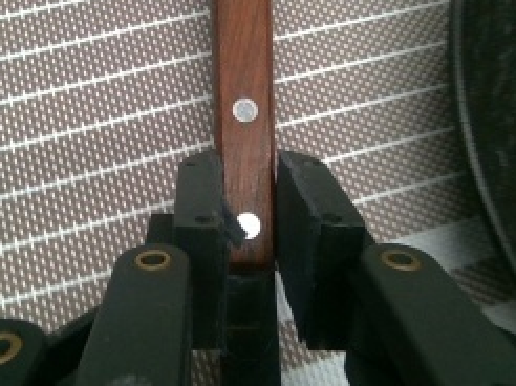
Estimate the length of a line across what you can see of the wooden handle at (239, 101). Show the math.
Physical span ≈ 1.2 cm
Endpoints: (214, 102), (270, 101)
Span in the image = sqrt((270 - 214)^2 + (102 - 101)^2) = 56 px
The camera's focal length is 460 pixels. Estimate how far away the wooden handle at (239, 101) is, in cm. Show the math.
Depth = focal length * physical span / span in the image = 460 * 1.2 / 56 = 9.9 cm
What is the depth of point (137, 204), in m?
0.116
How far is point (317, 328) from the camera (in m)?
0.081
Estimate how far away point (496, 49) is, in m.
0.110
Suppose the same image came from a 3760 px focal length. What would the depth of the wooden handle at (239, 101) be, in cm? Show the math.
Depth = focal length * physical span / span in the image = 3760 * 1.2 / 56 = 80.6 cm
